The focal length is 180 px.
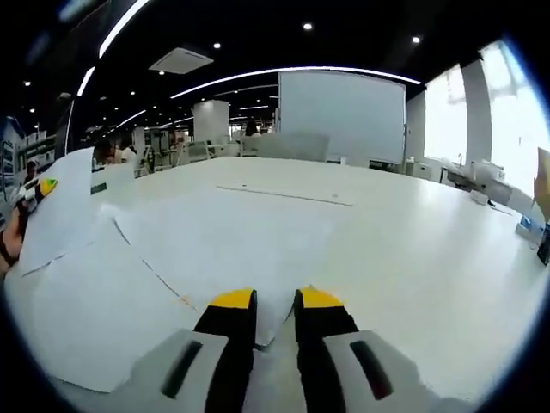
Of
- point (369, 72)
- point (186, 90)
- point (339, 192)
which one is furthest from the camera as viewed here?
point (186, 90)

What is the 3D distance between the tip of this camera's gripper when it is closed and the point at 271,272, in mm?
24

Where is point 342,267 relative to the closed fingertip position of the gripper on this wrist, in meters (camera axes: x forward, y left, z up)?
(0.026, -0.051, 0.001)

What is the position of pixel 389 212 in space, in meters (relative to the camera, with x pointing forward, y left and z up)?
(0.279, -0.206, -0.006)

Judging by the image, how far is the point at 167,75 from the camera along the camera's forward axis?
9.098 feet

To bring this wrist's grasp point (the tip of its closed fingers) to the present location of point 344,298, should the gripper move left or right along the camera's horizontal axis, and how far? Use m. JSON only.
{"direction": "right", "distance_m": 0.041}

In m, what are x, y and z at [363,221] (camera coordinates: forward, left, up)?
(0.245, -0.131, -0.019)

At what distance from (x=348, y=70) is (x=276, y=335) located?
4352 millimetres

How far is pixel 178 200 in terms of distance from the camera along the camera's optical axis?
317mm

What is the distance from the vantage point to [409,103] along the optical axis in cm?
329.7

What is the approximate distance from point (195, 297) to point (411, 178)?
34.45 inches

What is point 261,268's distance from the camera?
0.494ft

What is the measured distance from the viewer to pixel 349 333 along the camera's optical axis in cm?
6.1

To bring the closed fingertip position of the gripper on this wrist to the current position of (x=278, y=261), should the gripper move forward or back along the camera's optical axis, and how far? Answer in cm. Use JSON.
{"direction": "forward", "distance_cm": 3.4}

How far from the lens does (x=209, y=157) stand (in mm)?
3189

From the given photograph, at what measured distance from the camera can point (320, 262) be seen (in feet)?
0.525

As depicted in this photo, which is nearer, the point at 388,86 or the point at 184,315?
the point at 184,315

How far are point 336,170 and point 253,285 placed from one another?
60.3 cm

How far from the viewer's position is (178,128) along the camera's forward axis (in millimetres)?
4694

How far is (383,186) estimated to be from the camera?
1.516 feet

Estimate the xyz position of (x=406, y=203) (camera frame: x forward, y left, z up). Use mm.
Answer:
(324, -292, 12)

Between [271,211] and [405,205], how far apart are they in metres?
0.289

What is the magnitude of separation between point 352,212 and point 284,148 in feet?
2.778

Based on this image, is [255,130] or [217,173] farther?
[255,130]

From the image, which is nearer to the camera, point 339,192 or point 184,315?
point 184,315

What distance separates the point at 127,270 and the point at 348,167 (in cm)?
82.1

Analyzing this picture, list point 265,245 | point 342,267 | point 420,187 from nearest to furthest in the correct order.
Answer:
point 342,267
point 265,245
point 420,187
